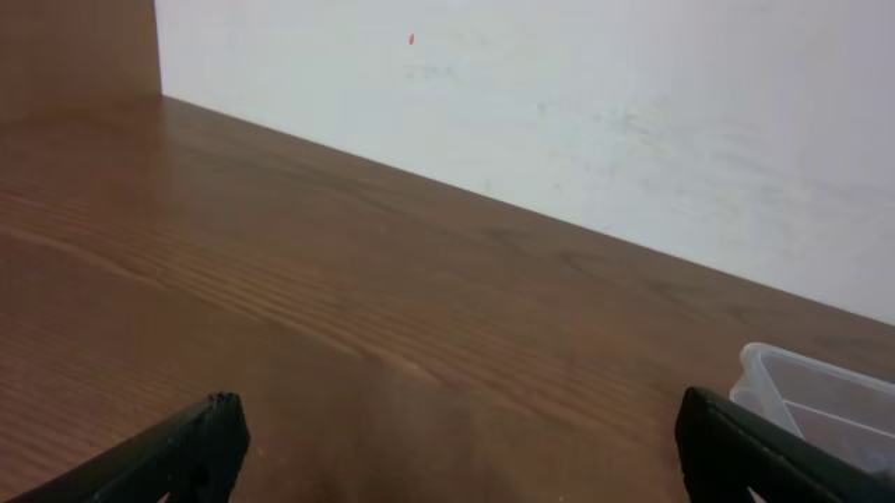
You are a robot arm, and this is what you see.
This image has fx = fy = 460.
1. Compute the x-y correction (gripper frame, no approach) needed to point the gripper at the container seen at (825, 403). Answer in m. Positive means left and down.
-0.237, 0.138
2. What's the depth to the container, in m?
0.284
